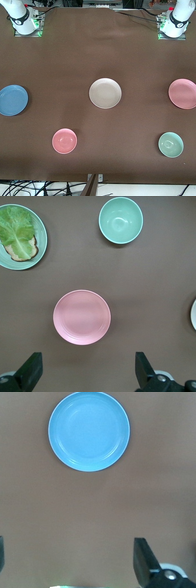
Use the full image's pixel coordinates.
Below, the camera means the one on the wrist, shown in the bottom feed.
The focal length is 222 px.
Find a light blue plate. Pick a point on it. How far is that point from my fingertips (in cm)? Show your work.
Where the fingertips would meet: pixel (70, 543), depth ~ 16.4 cm
Light blue plate: pixel (89, 430), depth ~ 56.0 cm
Forward = object depth - fingertip depth = 56.0 - 16.4 = 39.6 cm
Right of the fingertips ~ 2.1 cm
Down from the fingertips ~ -14.1 cm
Distance = sqrt(forward**2 + right**2 + down**2) = sqrt(39.6**2 + 2.1**2 + (-14.1)**2) = 42.1 cm
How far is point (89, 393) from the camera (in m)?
0.53
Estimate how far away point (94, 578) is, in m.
0.66
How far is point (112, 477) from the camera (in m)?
0.59
